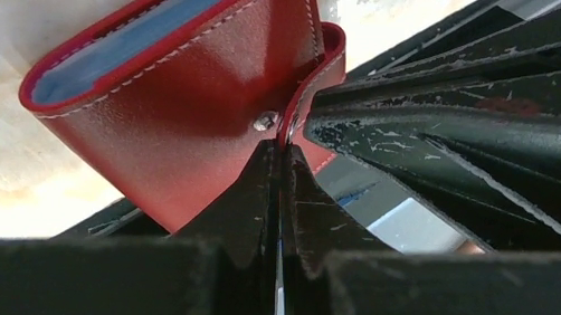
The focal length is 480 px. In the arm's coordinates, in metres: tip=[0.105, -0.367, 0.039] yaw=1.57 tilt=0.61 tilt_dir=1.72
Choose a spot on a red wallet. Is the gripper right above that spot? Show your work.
Red wallet: pixel (170, 121)
Going straight down, the gripper lands at: (232, 102)
Error right in the picture ≈ -0.028 m
Error up in the picture ≈ 0.028 m (measured parallel to the ground, though from here the point appears below the landing spot)
Picture right, in the arm's axes = (cos(yaw), sin(yaw)) = (cos(1.57), sin(1.57)) = (0.001, 1.000)
Picture up, in the arm's axes = (-sin(yaw), cos(yaw)) = (-1.000, 0.001)
Move = error right × picture right + error up × picture up = -0.028 × (0.001, 1.000) + 0.028 × (-1.000, 0.001) = (-0.028, -0.028) m
New position = tip + move = (0.105, -0.367) + (-0.028, -0.028) = (0.077, -0.395) m
Length of the move = √((-0.028)² + (-0.028)²) = 0.040 m
Lined up (within 0.02 m)? 0.040 ≥ 0.02, so no
